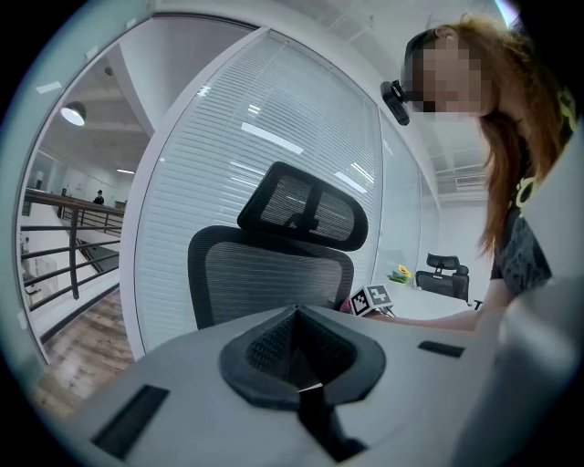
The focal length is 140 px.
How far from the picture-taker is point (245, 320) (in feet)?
0.273

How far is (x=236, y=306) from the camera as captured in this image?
30.3cm

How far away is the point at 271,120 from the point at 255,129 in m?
0.088

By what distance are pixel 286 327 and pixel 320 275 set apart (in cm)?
37.6

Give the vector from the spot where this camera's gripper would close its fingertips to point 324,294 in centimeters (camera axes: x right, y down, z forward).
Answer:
(9.9, 15.1, 33.8)

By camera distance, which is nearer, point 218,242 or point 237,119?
point 218,242

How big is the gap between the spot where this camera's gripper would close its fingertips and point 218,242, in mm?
261

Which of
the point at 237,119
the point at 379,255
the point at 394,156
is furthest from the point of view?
the point at 394,156

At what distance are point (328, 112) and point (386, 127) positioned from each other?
0.788 m

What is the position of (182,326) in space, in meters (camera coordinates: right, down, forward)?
(-0.337, 0.276, 0.302)

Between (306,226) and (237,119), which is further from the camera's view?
(237,119)

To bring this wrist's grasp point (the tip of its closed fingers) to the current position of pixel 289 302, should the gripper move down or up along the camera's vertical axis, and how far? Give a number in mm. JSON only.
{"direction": "down", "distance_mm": 143}

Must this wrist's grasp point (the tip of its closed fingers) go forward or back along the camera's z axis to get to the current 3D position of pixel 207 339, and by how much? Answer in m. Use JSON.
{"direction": "back", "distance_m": 0.054}

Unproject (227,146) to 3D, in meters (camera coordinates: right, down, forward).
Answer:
(-0.211, -0.286, 0.373)

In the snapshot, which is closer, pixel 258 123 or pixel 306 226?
pixel 306 226

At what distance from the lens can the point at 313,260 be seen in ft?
1.414

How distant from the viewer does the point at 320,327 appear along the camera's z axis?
7.7cm

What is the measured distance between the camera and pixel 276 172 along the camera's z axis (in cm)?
25.1

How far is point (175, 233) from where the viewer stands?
1.016 feet

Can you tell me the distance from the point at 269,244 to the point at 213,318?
0.753 ft

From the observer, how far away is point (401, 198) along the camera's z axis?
3.191 feet

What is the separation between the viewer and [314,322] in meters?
0.084

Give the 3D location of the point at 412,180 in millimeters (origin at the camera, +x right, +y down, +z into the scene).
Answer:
(1331, -615, 1188)

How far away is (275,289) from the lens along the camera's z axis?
362 mm

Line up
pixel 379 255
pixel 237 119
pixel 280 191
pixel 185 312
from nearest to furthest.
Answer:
pixel 280 191
pixel 185 312
pixel 237 119
pixel 379 255

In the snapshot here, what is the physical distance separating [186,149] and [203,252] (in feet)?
1.053

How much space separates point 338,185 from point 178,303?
760 millimetres
